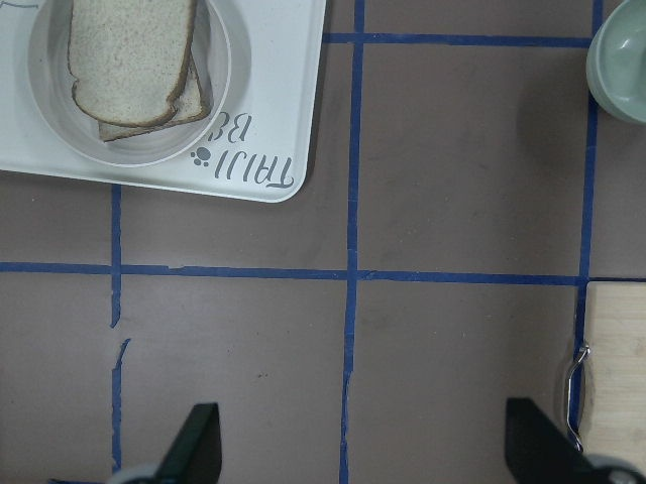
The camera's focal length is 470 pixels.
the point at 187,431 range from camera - 12.6 cm
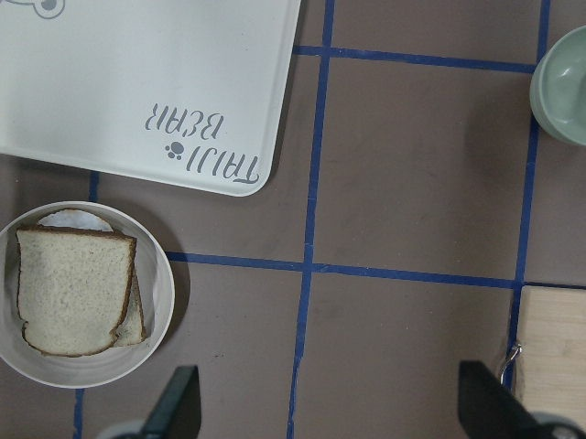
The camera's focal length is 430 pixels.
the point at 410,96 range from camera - 46.8 cm
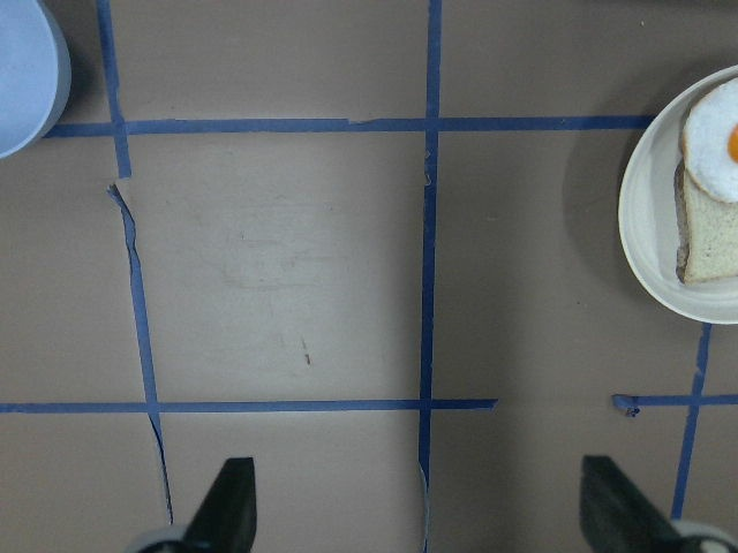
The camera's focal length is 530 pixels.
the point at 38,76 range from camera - 39.0 cm
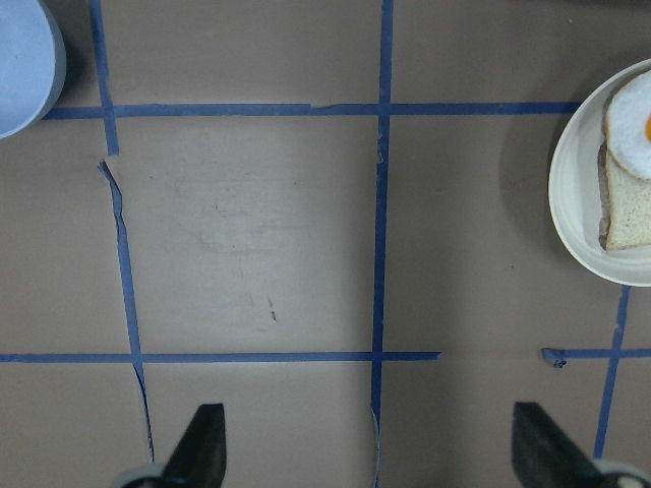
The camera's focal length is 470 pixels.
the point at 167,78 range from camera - 40.1 cm
